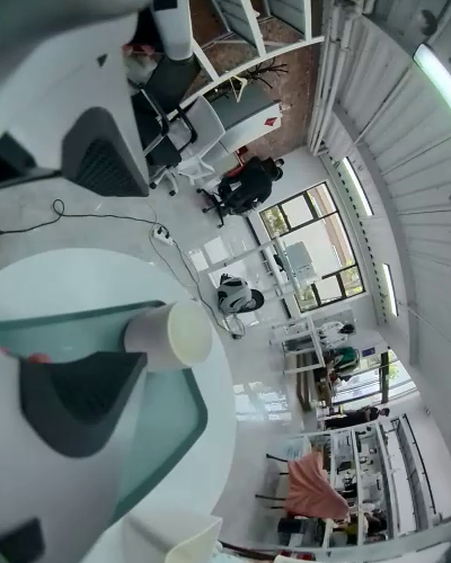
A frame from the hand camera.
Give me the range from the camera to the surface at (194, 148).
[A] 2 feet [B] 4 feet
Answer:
B
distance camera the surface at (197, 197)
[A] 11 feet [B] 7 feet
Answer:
B
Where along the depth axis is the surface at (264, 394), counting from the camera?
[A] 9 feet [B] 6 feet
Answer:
B
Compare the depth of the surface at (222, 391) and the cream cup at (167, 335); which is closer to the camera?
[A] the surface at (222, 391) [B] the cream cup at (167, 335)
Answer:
B
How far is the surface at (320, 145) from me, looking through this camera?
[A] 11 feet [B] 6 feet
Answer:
A
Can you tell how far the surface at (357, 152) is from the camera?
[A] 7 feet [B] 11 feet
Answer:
A
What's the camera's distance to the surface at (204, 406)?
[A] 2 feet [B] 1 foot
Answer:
B
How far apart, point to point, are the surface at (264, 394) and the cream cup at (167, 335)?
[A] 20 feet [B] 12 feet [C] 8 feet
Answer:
C
